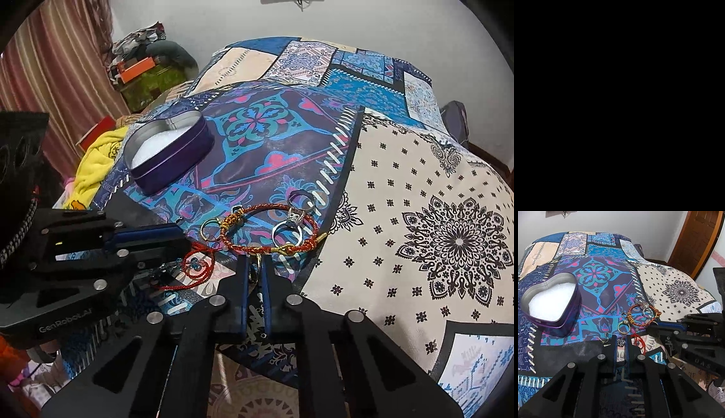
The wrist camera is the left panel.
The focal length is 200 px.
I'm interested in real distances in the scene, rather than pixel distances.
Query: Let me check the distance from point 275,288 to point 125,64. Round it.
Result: About 72 inches.
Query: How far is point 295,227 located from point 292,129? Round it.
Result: About 4 inches.
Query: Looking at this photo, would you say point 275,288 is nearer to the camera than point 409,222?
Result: Yes.
